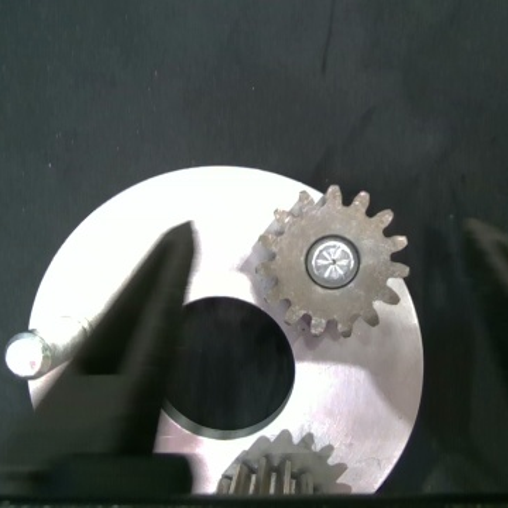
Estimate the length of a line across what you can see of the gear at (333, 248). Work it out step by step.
True span ~ 3.4 cm
Edges: (330, 320), (337, 186)
Apparent span = sqrt((337 - 330)**2 + (320 - 186)**2) = 134 px
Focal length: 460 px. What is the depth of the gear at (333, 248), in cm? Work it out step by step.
Depth = focal length * true span / apparent span = 460 * 3.4 / 134 = 11.7 cm
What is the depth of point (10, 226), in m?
0.163
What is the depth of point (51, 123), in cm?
15.9
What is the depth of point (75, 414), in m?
0.071
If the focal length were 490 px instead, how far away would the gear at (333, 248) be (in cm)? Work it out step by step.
Depth = focal length * true span / apparent span = 490 * 3.4 / 134 = 12.4 cm
